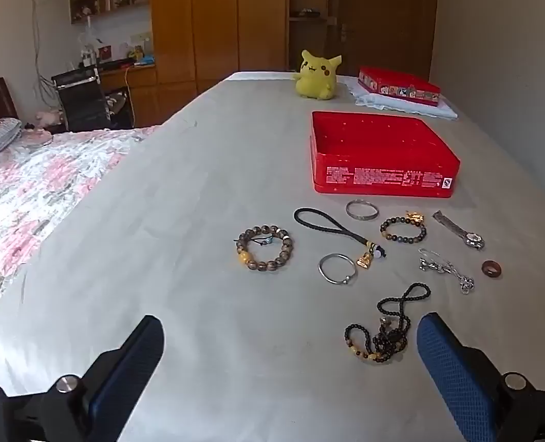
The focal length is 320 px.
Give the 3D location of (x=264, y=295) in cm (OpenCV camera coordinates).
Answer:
(-0.9, 8.0, 33.1)

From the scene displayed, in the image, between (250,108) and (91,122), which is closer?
(250,108)

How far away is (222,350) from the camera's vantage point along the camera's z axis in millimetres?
278

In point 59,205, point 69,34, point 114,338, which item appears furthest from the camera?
point 69,34

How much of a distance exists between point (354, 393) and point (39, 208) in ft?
4.650

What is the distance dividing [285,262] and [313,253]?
39 millimetres

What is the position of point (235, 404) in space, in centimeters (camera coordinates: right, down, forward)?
(-3.4, 15.6, 23.5)

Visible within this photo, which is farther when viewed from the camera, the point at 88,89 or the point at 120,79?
the point at 120,79

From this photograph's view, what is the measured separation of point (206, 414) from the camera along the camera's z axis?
0.227 metres

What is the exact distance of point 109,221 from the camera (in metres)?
0.447

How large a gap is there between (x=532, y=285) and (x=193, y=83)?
8.574 ft

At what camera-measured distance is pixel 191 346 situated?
281 mm

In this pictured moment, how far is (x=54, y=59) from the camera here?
89.46 inches

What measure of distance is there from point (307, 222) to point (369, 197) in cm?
12.3

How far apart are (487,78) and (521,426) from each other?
2157mm

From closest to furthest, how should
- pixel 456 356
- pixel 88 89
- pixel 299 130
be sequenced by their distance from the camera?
pixel 456 356 → pixel 299 130 → pixel 88 89

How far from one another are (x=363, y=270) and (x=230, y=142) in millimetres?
432

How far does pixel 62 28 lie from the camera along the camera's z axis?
225.3cm

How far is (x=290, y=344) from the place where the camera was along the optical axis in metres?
0.282

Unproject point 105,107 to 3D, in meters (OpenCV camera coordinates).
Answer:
(-1.337, -0.898, 2.141)

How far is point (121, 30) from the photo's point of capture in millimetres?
2613

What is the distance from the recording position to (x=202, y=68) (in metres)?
2.303
